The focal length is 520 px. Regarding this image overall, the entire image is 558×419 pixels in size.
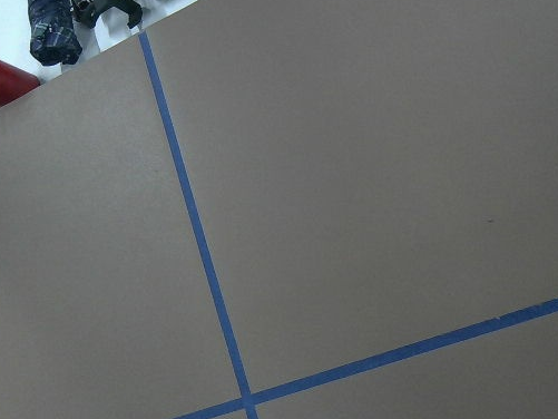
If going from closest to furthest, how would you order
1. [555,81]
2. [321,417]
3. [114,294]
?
[555,81] → [321,417] → [114,294]

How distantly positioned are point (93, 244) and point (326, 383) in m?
0.285

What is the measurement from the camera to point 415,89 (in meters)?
0.458

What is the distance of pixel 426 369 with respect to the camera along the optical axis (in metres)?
0.428

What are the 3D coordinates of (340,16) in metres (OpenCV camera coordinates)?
(0.058, -0.184, 0.492)

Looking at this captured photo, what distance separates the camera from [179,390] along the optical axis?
0.505 meters

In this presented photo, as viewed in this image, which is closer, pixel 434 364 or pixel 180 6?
pixel 434 364

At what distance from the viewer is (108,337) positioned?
540 millimetres

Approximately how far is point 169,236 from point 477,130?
12.16 inches

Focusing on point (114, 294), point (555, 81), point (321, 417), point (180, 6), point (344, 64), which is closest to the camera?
point (555, 81)

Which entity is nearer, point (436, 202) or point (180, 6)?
point (436, 202)

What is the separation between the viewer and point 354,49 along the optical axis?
18.98 inches

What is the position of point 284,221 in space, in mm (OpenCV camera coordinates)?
(5, 11, 487)

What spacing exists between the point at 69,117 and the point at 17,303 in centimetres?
21.3

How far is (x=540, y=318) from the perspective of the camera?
0.402 meters

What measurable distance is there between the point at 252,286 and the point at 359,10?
0.279 metres

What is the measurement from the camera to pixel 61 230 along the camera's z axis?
0.575m

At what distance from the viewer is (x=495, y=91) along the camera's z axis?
0.433 m

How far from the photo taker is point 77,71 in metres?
0.593

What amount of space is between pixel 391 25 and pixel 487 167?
15.9cm

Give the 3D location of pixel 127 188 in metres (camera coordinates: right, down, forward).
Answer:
(-0.158, -0.022, 0.552)

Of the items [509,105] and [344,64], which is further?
[344,64]

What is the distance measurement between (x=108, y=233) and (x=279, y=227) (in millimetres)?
190
